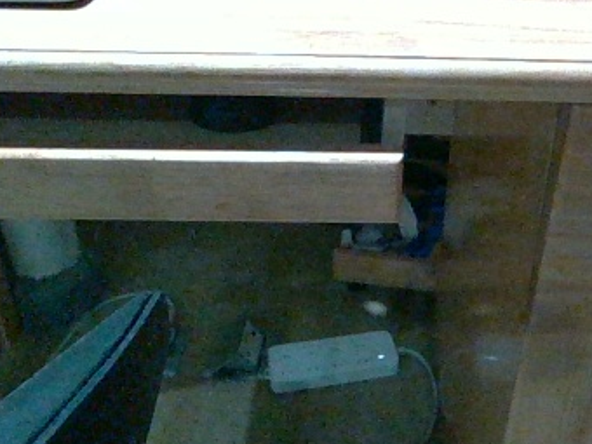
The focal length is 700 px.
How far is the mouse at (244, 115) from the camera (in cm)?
40.0
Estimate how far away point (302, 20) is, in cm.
44.4
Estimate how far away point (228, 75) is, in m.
0.39
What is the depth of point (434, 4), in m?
0.48
